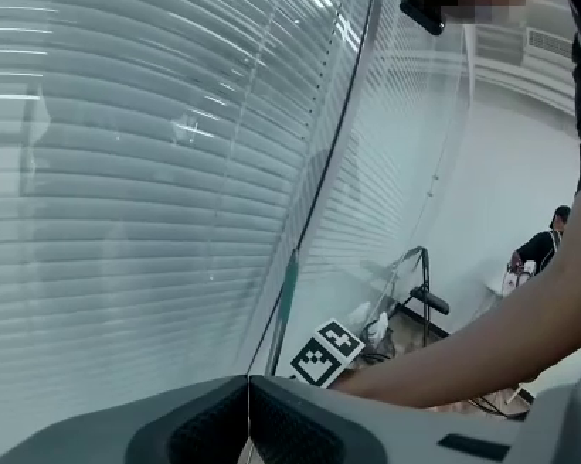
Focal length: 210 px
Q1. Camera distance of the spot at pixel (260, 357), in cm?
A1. approximately 51.2 cm

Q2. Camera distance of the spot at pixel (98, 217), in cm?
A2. approximately 17.0 cm

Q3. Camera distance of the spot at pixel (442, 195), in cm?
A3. approximately 179.9 cm

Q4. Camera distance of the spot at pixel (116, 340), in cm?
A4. approximately 21.6 cm

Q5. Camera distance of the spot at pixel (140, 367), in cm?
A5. approximately 26.0 cm

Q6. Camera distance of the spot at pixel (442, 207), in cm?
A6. approximately 199.4 cm

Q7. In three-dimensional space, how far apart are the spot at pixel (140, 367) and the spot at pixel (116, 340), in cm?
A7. approximately 8.9 cm

